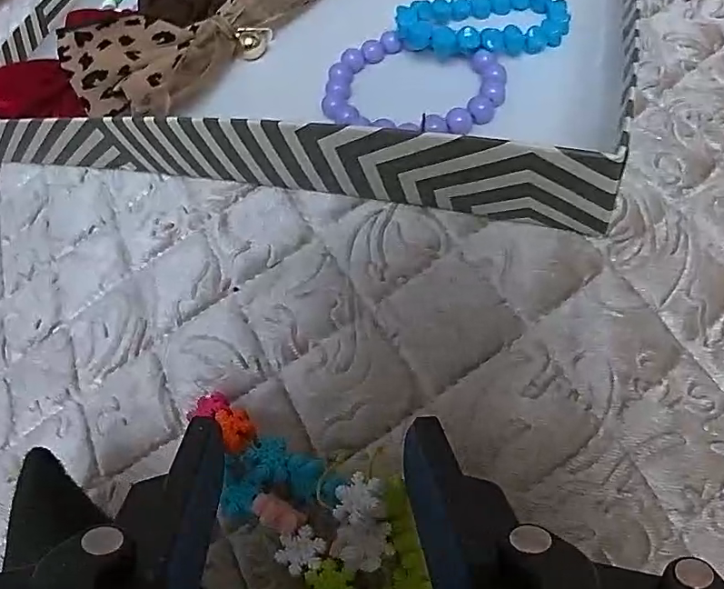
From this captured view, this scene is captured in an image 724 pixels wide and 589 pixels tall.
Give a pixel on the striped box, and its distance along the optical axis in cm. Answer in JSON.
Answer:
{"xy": [301, 161], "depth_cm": 17.3}

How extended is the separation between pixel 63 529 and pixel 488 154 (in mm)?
140

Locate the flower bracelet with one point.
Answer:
(344, 547)

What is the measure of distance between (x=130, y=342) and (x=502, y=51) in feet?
0.57

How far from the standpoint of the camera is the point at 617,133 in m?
0.15

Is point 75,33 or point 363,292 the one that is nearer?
point 363,292

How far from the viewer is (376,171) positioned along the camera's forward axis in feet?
0.54

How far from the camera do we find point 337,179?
177mm

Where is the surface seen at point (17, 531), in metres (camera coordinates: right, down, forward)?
(-0.083, 0.059, 0.110)

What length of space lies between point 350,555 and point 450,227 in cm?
10.1

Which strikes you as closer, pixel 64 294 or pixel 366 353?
pixel 366 353

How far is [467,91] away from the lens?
196 millimetres

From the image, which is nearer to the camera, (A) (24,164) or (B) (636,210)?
(B) (636,210)

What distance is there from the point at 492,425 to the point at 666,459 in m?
0.05

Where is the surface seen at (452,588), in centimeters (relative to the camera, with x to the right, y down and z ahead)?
(1.5, 4.4, 7.6)

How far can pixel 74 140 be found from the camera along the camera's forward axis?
0.21 metres

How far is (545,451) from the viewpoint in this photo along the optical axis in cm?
13.3

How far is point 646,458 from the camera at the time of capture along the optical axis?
12.5 centimetres

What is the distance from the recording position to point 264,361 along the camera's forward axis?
0.16 metres
